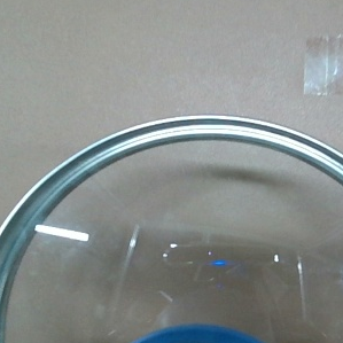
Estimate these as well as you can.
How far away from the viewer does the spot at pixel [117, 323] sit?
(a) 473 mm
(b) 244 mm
b
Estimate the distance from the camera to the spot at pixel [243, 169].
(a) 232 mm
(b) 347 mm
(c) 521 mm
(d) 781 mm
a
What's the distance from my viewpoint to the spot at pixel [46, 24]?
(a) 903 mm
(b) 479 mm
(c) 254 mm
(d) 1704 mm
c
